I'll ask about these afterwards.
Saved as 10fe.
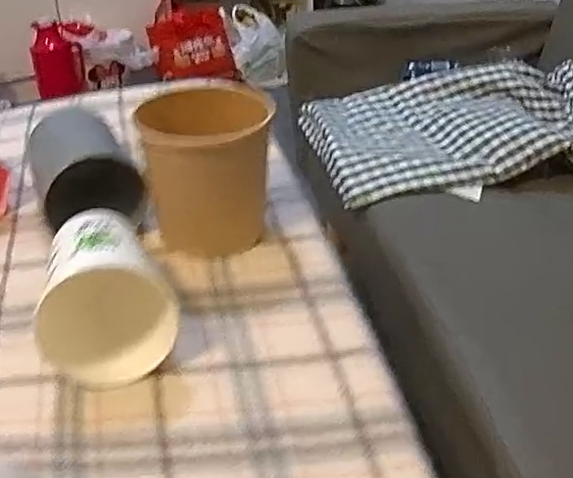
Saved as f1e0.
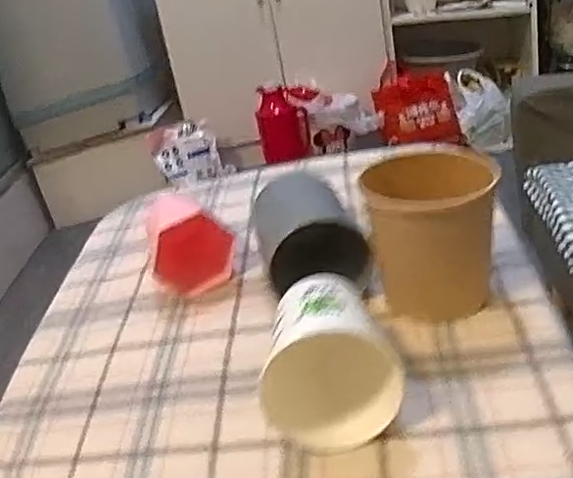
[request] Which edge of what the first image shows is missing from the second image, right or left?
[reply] Right.
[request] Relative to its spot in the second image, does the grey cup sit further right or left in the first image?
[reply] Left.
